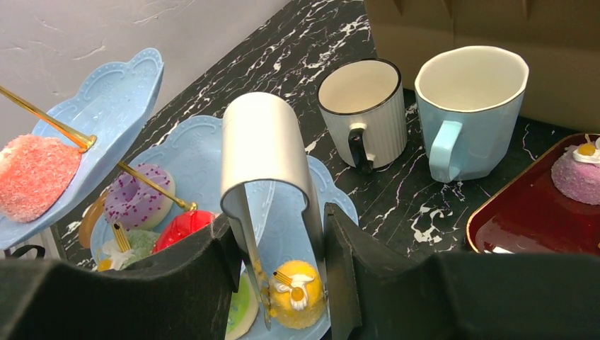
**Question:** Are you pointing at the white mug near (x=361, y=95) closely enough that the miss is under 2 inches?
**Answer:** Nope.

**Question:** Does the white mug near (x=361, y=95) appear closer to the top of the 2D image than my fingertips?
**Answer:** Yep.

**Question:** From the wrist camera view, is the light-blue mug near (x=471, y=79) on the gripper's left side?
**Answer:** Nope.

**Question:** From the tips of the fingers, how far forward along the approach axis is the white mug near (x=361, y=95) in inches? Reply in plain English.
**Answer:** 6.9 inches or so.

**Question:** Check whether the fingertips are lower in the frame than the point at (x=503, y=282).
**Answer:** Nope.

